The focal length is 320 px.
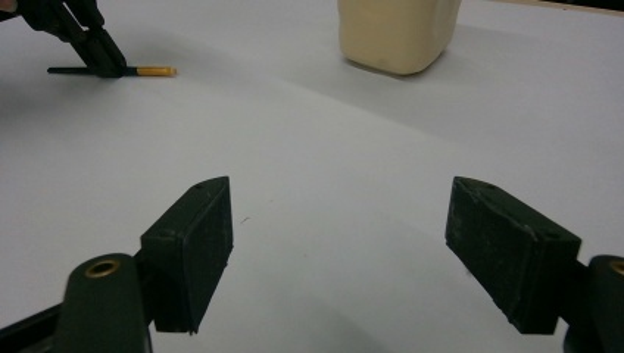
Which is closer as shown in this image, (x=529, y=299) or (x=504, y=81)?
(x=529, y=299)

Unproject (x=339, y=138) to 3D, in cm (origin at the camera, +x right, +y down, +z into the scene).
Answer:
(1.9, -2.6, 22.3)

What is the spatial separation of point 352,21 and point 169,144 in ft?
0.562

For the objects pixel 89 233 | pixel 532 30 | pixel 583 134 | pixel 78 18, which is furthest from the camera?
pixel 532 30

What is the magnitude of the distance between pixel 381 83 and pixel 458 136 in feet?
0.276

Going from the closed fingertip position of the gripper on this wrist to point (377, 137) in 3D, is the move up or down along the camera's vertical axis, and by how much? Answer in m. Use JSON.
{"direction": "up", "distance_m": 0.033}

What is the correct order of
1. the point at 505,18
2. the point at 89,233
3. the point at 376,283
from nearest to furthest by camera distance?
the point at 376,283, the point at 89,233, the point at 505,18

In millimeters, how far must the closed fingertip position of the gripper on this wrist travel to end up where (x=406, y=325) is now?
69

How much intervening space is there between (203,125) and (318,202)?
120 millimetres

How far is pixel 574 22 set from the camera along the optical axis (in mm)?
311

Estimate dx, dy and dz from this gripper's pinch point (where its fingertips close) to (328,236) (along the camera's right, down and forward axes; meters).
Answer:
(0.000, 0.025, 0.057)

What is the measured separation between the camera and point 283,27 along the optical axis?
36.8cm

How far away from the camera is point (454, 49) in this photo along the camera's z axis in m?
0.297

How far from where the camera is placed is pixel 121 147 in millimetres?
236

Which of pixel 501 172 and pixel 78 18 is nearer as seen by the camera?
pixel 501 172

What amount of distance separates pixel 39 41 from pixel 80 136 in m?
0.249

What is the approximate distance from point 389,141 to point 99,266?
185 mm

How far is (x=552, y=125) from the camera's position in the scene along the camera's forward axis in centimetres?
21.4

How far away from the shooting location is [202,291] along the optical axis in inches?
2.92

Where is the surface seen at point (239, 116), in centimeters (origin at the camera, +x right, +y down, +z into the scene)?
(-5.7, -4.6, 25.1)

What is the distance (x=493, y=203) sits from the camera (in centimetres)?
8.0

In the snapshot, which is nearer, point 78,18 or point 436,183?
point 436,183

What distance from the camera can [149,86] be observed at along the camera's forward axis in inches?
11.67

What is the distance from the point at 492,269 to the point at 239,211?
13.8 cm

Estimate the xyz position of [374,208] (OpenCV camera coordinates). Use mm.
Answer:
(35, 18, 180)

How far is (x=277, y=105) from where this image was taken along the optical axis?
0.258 m

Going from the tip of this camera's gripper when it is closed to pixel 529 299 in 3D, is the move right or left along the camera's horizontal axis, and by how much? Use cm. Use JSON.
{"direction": "right", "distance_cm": 3.8}
